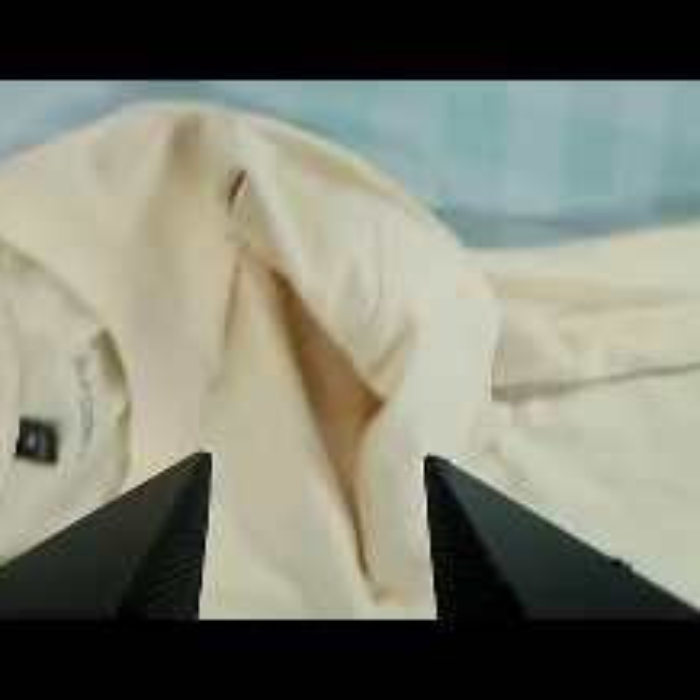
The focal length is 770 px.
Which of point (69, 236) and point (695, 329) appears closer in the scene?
point (69, 236)

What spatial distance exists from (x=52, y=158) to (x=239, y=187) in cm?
7.3

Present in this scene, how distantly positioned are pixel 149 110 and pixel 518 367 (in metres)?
0.224

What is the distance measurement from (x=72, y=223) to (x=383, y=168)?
145mm

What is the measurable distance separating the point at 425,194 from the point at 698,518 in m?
0.292

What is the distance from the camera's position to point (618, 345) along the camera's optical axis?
44.7cm

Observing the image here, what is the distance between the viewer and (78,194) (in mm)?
292

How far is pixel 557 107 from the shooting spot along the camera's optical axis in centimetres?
41.3

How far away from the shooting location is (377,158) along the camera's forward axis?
36.0cm

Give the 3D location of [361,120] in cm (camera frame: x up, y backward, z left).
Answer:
(10.5, -35.4, -0.5)

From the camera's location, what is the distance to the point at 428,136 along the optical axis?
373 mm

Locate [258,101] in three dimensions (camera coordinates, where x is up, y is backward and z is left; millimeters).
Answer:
(106, -328, 39)

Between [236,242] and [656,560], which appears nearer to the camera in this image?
[236,242]

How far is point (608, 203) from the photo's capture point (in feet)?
1.436

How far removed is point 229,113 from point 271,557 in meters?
0.193

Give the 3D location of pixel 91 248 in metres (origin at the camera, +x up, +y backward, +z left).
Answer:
(0.039, -0.294, 0.099)

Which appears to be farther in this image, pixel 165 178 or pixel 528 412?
pixel 528 412

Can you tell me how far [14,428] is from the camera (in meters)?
0.285

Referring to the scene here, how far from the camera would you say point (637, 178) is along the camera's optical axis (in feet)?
1.470

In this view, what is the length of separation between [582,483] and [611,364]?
0.231 feet

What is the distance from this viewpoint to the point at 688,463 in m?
0.492
